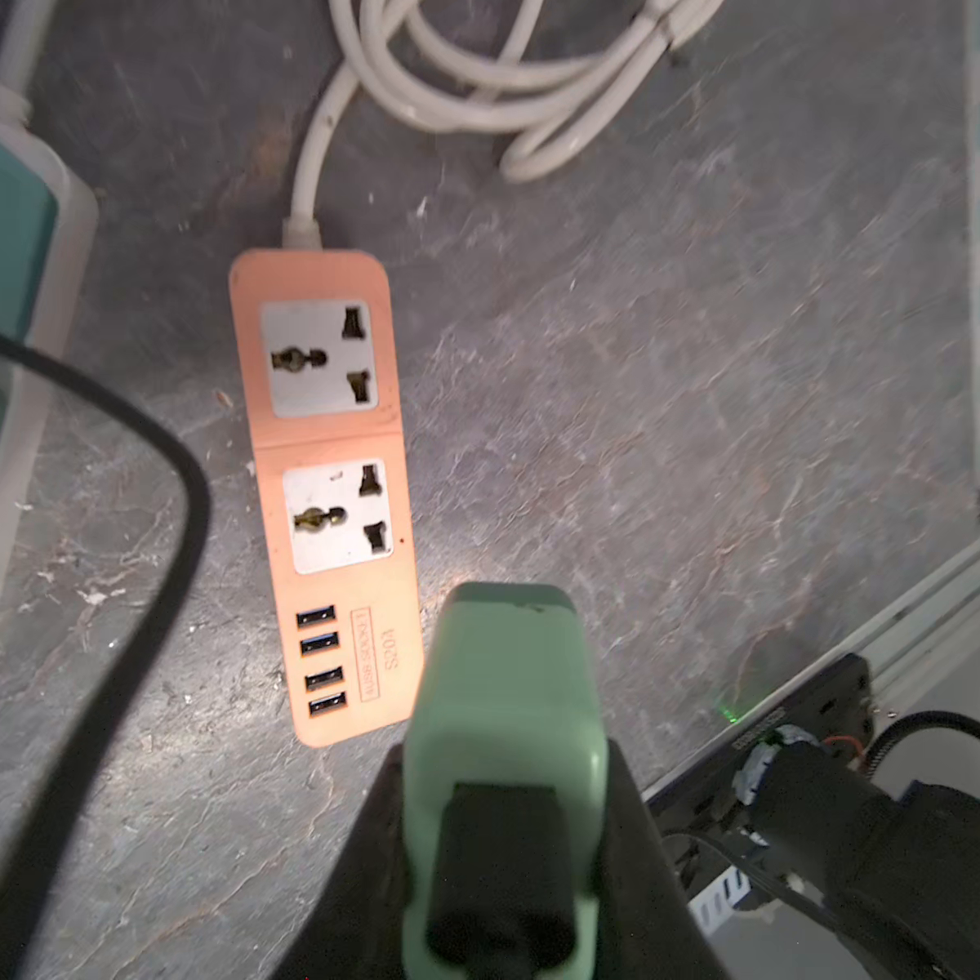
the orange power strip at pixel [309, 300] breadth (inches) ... 2
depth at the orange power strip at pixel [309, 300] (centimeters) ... 17
